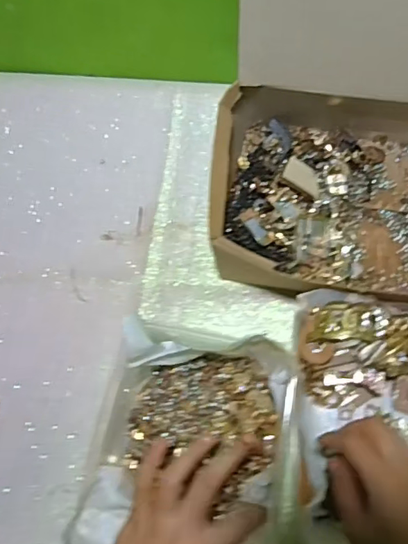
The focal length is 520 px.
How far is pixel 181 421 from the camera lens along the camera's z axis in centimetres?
50.1

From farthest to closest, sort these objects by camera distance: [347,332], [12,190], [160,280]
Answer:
[12,190] > [160,280] > [347,332]

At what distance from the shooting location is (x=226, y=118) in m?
0.535

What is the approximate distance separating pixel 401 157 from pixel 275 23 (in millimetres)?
226

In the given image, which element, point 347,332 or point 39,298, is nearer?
point 347,332

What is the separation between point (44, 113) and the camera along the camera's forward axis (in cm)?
68.1

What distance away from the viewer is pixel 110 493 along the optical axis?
0.483 meters

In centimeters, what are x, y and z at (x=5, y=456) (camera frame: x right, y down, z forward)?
(-18.1, 16.8, 56.0)

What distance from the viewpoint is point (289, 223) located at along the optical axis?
53.5 centimetres

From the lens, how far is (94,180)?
25.37 inches

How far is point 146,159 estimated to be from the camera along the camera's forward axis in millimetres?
640

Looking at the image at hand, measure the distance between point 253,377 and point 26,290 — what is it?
0.893 ft

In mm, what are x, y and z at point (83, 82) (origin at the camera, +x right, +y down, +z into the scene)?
(-155, -252, 686)

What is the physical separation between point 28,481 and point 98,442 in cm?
11.6

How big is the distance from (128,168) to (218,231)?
0.204 metres

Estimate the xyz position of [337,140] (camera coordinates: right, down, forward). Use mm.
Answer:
(154, -153, 571)

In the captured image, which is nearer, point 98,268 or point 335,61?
point 335,61

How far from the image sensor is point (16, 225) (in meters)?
0.641

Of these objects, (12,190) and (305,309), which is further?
(12,190)

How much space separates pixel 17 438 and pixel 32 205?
252mm

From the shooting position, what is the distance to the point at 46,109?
26.86 inches

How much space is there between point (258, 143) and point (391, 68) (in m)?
0.182

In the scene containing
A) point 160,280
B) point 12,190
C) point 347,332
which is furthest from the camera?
point 12,190
